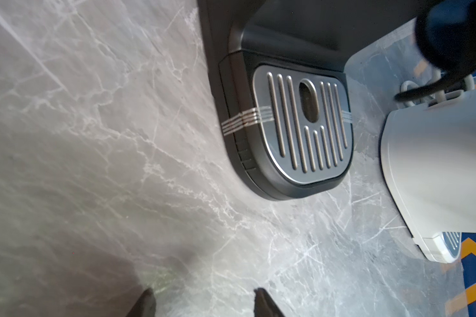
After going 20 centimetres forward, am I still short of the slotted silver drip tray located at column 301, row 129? no
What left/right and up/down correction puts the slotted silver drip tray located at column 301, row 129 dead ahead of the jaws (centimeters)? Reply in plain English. 6.1 centimetres right and 5.2 centimetres up to line up with the slotted silver drip tray located at column 301, row 129.
